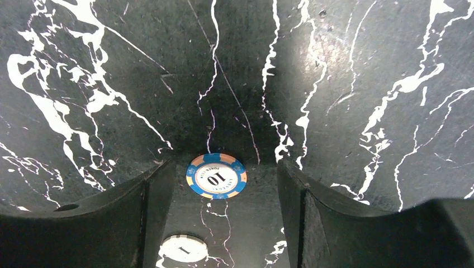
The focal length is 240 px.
end effector tip to the white chip at x=183, y=248 distance: 4.3 inches
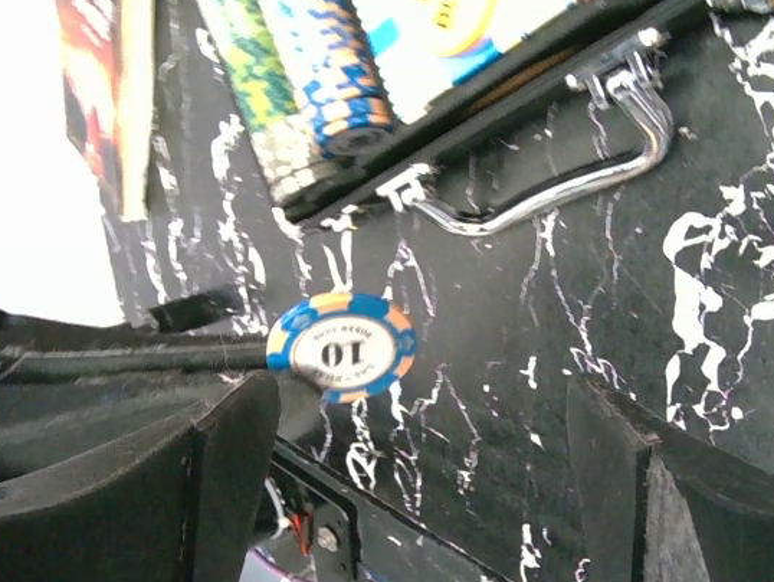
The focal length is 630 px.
end effector tip to the chip at x=341, y=340 distance: 1.1 inches
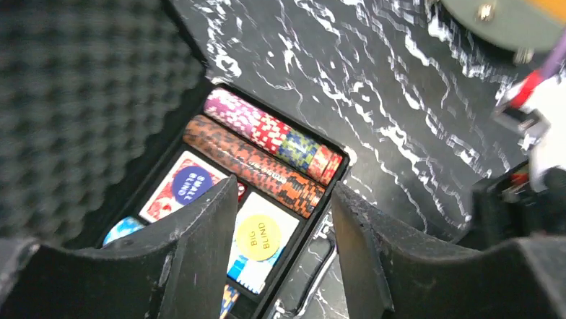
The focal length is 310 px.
end effector tip to the black foam-lined case at x=77, y=84 distance: 8.3 inches
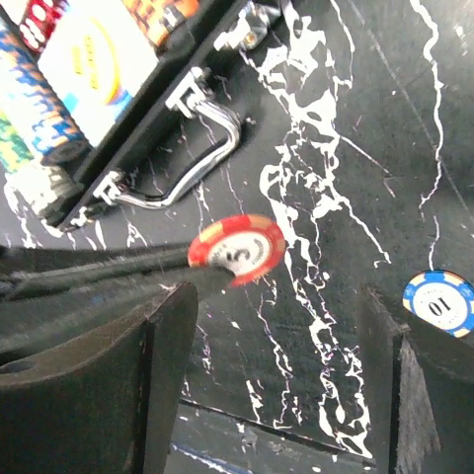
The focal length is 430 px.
end effector tip to the chip at x=241, y=244 distance: 1.2 inches
